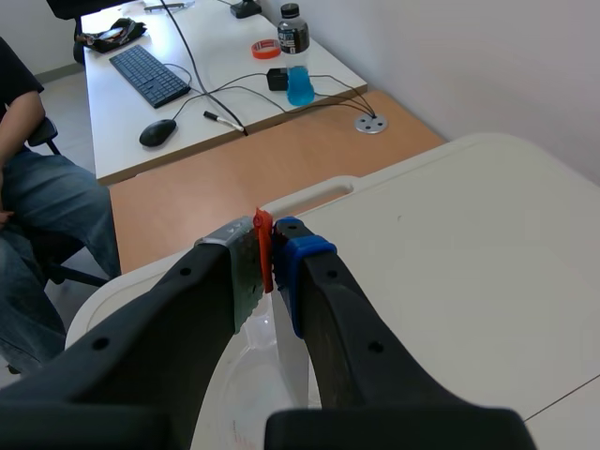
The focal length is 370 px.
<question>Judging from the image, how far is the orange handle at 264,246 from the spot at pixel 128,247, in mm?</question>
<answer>Approximately 657 mm</answer>
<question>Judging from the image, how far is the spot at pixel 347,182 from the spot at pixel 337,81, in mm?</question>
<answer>Approximately 631 mm</answer>
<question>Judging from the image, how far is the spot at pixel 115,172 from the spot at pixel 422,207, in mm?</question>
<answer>Approximately 709 mm</answer>
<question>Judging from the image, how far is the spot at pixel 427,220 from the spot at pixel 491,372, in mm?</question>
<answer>Approximately 155 mm</answer>
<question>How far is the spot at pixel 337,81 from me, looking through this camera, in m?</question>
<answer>Approximately 0.970 m</answer>
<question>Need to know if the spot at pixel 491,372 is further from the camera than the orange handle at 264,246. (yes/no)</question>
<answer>Yes</answer>
